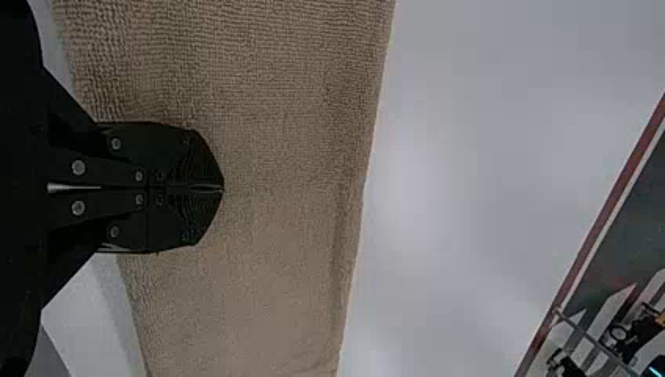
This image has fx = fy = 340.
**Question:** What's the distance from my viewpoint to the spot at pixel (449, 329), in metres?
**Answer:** ~0.409 metres

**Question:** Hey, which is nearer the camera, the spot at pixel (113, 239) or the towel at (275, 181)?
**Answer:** the spot at pixel (113, 239)

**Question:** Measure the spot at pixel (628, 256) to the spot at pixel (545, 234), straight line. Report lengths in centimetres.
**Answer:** ~358.4 centimetres

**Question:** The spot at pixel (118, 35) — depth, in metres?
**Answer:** ~0.149 metres

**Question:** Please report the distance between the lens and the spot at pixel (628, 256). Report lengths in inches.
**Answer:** ~118.4 inches

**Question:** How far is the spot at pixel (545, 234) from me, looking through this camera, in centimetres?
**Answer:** ~40.0 centimetres

